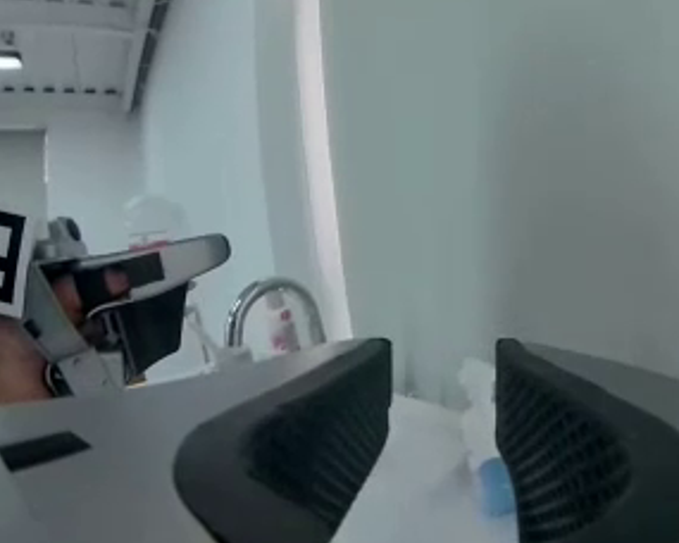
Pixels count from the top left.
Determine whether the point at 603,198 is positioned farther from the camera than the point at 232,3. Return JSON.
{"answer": false}
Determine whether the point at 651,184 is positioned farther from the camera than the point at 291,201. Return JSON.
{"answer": false}
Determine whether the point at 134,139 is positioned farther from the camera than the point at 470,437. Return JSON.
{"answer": true}
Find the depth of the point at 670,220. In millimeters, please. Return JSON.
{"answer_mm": 310}
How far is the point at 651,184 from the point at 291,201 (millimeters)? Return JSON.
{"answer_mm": 737}
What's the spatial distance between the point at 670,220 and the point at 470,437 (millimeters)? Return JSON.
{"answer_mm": 336}
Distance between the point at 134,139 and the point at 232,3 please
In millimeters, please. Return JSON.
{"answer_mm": 3817}
